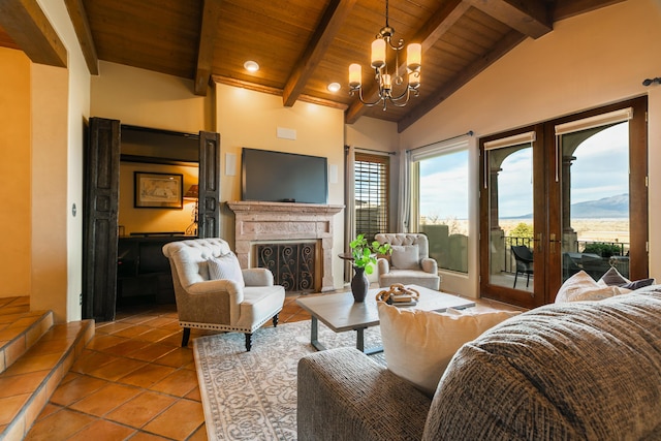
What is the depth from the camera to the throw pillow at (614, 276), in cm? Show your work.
Edge pixels: (610, 267), (629, 283)
Physical span parallel to the image plane ≈ 12.4 cm
Span in pixels = √((629 - 610)² + (283 - 267)²) = 25 px
Focal length ≈ 300 px
Distance from the camera = focal length × physical span / span in pixels = 300 × 12.4 / 25 = 148.8 cm
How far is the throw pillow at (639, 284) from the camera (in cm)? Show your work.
Edge pixels: (619, 286), (654, 279)
Physical span parallel to the image plane ≈ 14.8 cm
Span in pixels = √((654 - 619)² + (286 - 279)²) = 36 px
Distance from the camera = focal length × physical span / span in pixels = 300 × 14.8 / 36 = 123.3 cm
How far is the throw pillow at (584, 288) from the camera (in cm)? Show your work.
Edge pixels: (555, 295), (622, 291)
Physical span parallel to the image plane ≈ 28.2 cm
Span in pixels = √((622 - 555)² + (295 - 291)²) = 67 px
Distance from the camera = focal length × physical span / span in pixels = 300 × 28.2 / 67 = 126.3 cm
